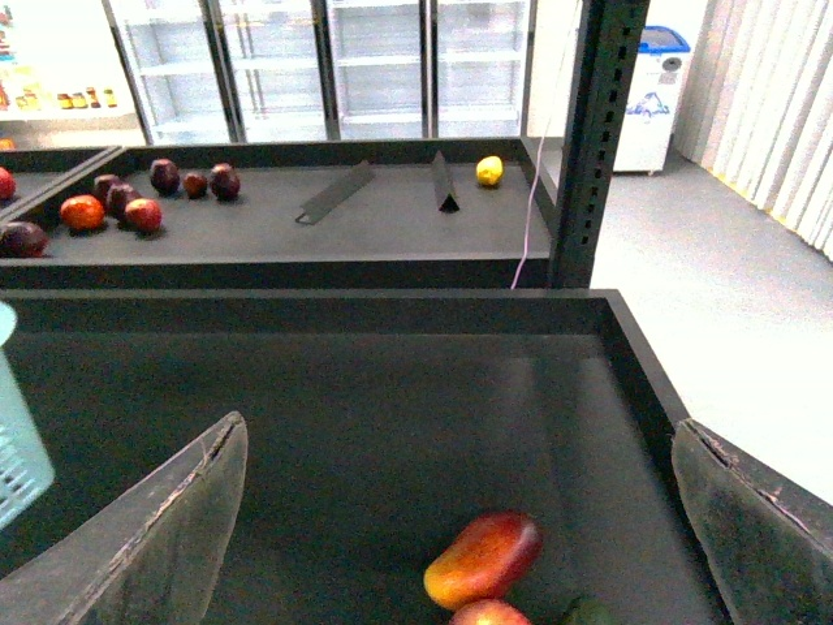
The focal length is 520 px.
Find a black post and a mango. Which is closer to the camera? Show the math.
Black post: at (591, 130), depth: about 67.3 cm
Mango: at (483, 559), depth: about 45.3 cm
Depths: 45.3 < 67.3
Answer: mango
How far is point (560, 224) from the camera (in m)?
0.771
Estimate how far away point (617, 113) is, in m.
0.659
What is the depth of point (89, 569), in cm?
6.2
